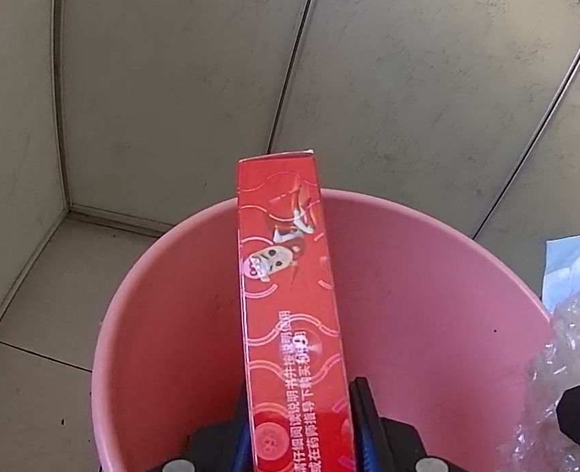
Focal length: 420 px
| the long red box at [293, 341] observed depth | 97mm |
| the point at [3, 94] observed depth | 460mm |
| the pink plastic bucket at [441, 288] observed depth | 238mm |
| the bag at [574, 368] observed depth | 122mm |
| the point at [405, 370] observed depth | 271mm |
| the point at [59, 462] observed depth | 468mm |
